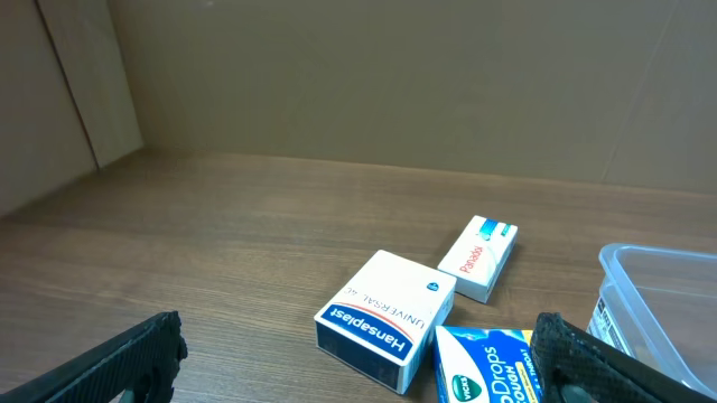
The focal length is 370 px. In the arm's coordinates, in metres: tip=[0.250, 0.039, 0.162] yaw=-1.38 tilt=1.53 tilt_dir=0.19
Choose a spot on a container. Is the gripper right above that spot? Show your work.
Container: pixel (653, 319)
Where the gripper would land: below the picture
Error right in the picture ≈ 0.158 m
Error up in the picture ≈ 0.071 m
Picture right, in the arm's axes = (cos(yaw), sin(yaw)) = (cos(-1.38), sin(-1.38)) = (0.190, -0.982)
Picture up, in the arm's axes = (-sin(yaw), cos(yaw)) = (0.982, 0.190)
Move = error right × picture right + error up × picture up = 0.158 × (0.190, -0.982) + 0.071 × (0.982, 0.190) = (0.100, -0.142) m
Goal = tip + move = (0.250, 0.039) + (0.100, -0.142) = (0.350, -0.103) m
Distance to move = √(0.100² + (-0.142)²) = 0.174 m
Lined up (within 0.02 m)? 0.174 ≥ 0.02, so no
